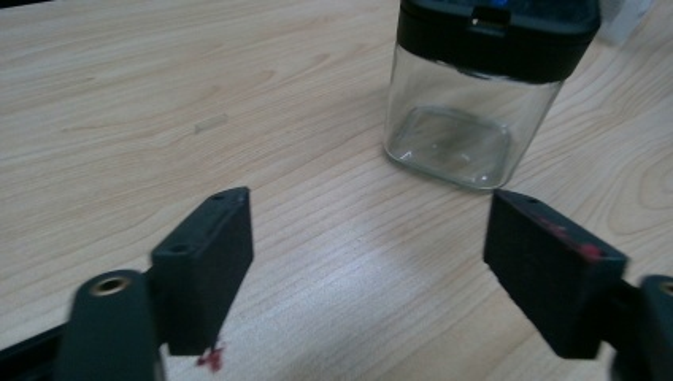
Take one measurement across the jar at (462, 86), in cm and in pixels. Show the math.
Physical size ~ 6.9 cm
Endpoints: (392, 79), (554, 97)
Size in the image = sqrt((554 - 392)**2 + (97 - 79)**2) = 163 px
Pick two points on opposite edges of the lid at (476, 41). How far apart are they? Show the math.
Physical size ~ 7.1 cm
Endpoints: (399, 41), (589, 41)
Size in the image = 589 - 399 = 190 px
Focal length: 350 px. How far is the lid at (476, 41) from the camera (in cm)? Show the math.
Depth = focal length * physical size / size in the image = 350 * 7.1 / 190 = 13.1 cm
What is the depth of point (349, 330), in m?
0.133
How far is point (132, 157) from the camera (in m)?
0.196
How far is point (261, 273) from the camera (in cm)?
14.9
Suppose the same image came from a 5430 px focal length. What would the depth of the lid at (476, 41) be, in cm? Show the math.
Depth = focal length * physical size / size in the image = 5430 * 7.1 / 190 = 202.9 cm
